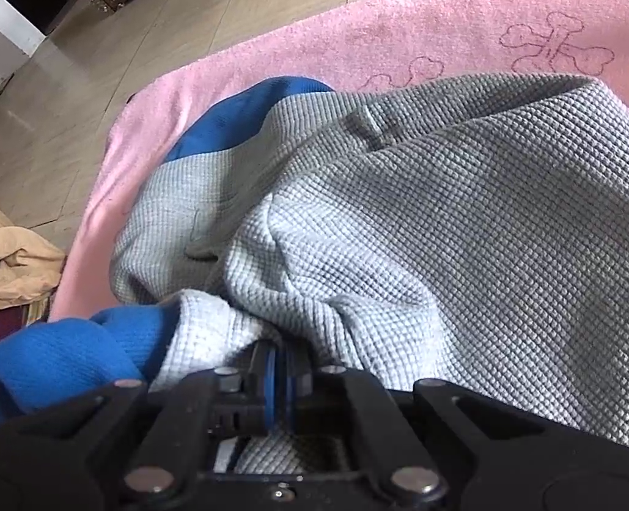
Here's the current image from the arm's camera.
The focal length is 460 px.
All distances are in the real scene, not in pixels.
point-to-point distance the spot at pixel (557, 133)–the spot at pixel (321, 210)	98 mm
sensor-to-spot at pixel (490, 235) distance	154 mm
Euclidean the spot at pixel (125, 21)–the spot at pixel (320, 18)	1968 mm
